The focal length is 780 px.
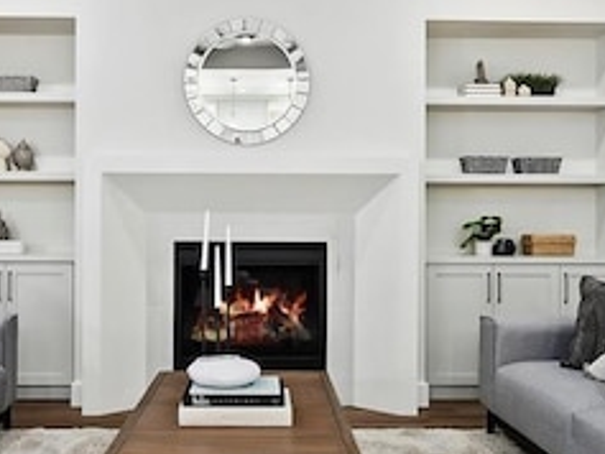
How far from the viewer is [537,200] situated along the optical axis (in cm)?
503

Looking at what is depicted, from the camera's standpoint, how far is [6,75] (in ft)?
15.4

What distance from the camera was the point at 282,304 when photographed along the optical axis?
15.3 ft

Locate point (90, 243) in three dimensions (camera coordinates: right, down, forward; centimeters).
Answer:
(-117, 9, 419)

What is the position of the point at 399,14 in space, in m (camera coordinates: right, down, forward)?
(0.53, -1.19, 4.36)

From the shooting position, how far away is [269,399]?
2617mm

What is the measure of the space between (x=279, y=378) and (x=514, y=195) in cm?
251

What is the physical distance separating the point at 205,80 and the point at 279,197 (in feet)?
2.61

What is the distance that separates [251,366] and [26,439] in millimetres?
1497

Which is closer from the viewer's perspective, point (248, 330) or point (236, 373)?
point (236, 373)

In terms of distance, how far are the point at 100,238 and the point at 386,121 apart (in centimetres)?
171

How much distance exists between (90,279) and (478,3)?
2679mm

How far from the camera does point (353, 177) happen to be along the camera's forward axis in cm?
442

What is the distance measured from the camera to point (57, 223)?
476cm

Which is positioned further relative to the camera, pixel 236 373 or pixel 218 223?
pixel 218 223

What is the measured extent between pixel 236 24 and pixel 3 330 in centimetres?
204

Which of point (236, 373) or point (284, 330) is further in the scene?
point (284, 330)

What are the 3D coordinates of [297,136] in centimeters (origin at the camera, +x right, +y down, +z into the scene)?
(-4, -51, 433)

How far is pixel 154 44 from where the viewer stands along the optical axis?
4.25 metres

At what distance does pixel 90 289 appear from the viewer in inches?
165

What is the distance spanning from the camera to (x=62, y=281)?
14.4ft
